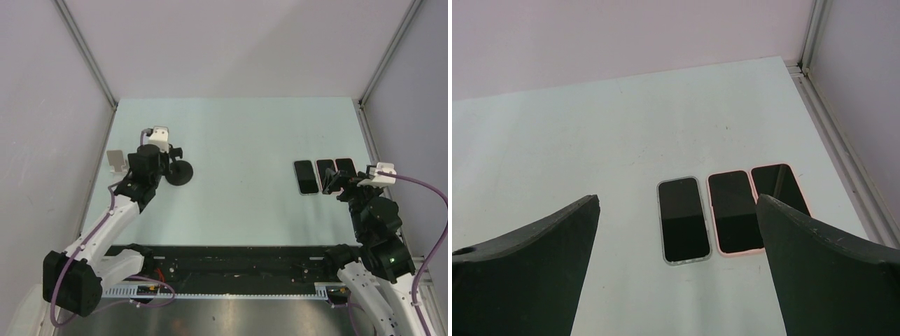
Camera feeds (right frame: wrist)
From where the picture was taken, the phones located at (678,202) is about 47.1 centimeters away.
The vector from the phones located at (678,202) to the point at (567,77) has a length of 48.2 centimeters.
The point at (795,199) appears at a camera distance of 43.9 centimeters.
